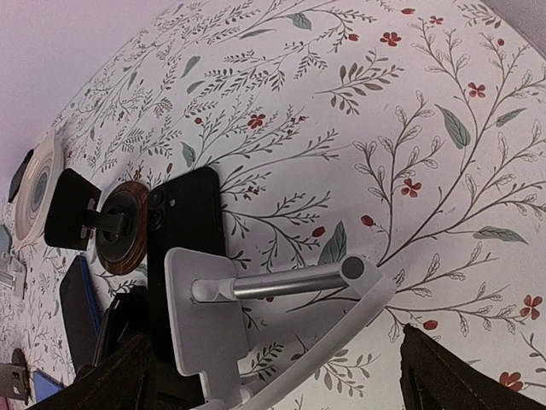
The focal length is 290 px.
Measured from the camera, the farther of the point at x=189, y=12 and the point at x=488, y=319 is the point at x=189, y=12.
Measured from the camera, the farther of the point at x=348, y=38 and the point at x=132, y=184 is the point at x=132, y=184.
Measured from the camera, the farther of the point at x=212, y=34 and the point at x=416, y=355 is the point at x=212, y=34.
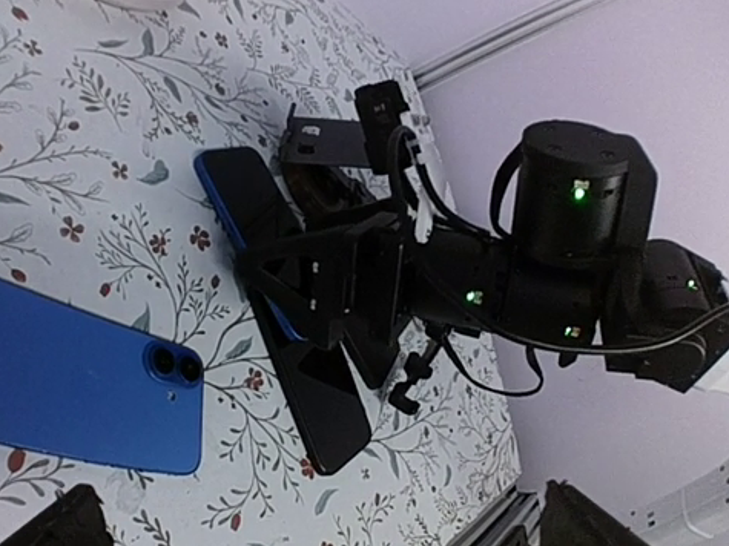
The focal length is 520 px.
Measured from the camera, the farther of the point at x=151, y=407 and the point at x=600, y=86 is the point at x=600, y=86.
Measured from the camera, the farther of the point at x=642, y=454 and the point at x=102, y=203 is the point at x=642, y=454.
Measured from the camera, the farther of the point at x=346, y=259 and the point at x=183, y=154 is the point at x=183, y=154.
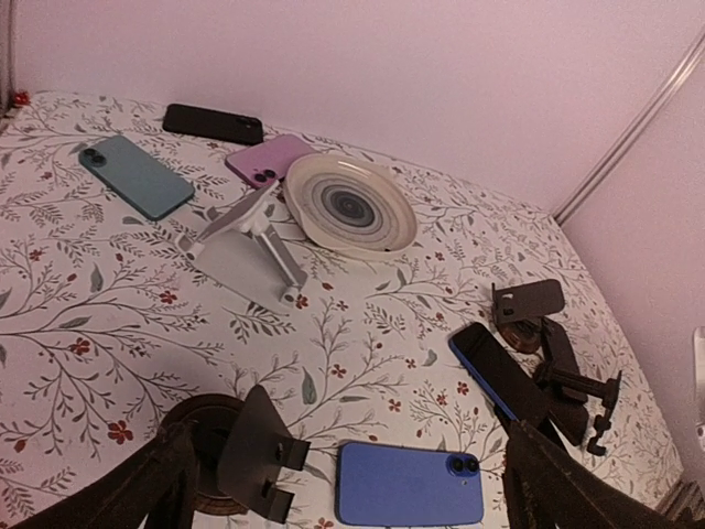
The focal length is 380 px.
Measured from the camera, the farther of the point at x=280, y=311 and the point at x=302, y=497 is the point at x=280, y=311.
Measured from the camera, the farther of the point at x=314, y=337 and the point at x=100, y=75 is the point at x=100, y=75.
Measured from the camera, the farther of the point at x=520, y=105 and the point at x=362, y=235 is the point at x=520, y=105.
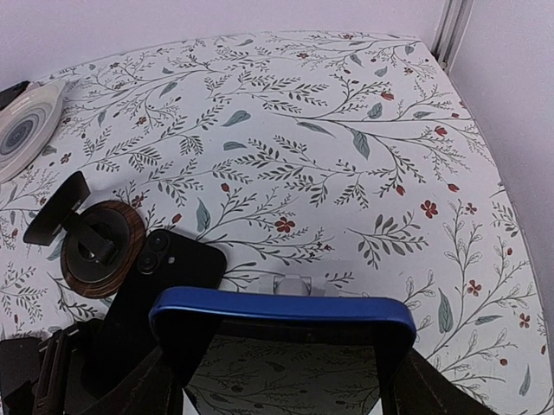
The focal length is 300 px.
Measured from the camera, the farther of the point at x=118, y=183 and the point at x=443, y=354 is the point at x=118, y=183.
Measured from the camera, the farther of the point at x=366, y=108 and the point at x=237, y=297 is the point at x=366, y=108.
Measured from the camera, the farther of the point at x=119, y=262 and the point at x=473, y=90 is the point at x=473, y=90.
